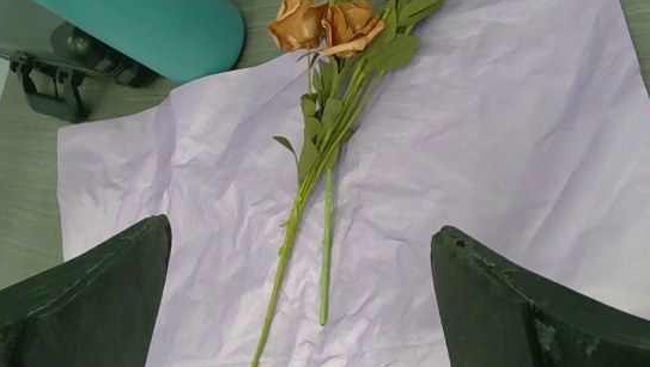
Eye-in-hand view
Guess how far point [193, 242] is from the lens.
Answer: ~48.7 centimetres
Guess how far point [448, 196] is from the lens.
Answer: ~37.0 centimetres
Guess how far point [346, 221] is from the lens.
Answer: ~41.0 centimetres
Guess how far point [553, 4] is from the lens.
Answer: ~36.5 centimetres
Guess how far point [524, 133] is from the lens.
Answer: ~35.0 centimetres
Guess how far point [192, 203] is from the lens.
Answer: ~48.8 centimetres
